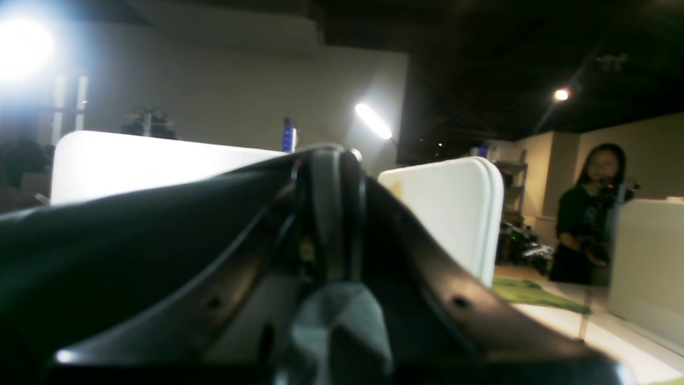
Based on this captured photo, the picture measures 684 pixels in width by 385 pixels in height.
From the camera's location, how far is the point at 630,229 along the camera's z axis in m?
1.238

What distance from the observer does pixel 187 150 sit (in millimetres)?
772

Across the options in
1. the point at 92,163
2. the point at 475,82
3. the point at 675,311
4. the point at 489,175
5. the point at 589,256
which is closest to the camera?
the point at 489,175

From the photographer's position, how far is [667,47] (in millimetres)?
3108

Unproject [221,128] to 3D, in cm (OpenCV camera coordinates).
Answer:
(-119.1, -63.4, 305.4)

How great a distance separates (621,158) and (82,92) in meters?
4.409

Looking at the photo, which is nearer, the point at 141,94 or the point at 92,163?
the point at 92,163

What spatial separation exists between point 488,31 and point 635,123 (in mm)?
3264

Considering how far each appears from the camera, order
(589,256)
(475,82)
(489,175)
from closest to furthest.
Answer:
(489,175), (589,256), (475,82)

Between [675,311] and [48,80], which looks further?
[48,80]

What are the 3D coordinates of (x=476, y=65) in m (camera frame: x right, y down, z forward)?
(1.558, -1.470, 3.607)

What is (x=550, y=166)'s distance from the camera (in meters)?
4.820

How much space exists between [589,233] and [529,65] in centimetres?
247.9

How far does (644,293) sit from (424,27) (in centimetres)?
285.0

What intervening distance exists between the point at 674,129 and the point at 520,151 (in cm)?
185.7

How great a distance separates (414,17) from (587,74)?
227.4 centimetres

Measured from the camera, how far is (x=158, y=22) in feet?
9.520

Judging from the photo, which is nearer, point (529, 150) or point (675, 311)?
point (675, 311)

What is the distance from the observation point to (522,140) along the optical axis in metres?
5.035

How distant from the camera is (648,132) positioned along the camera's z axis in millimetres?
4396

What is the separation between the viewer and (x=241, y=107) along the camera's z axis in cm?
308.6

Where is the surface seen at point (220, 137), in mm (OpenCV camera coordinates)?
(-1201, -536, 3035)

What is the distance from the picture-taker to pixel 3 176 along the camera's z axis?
289.0cm
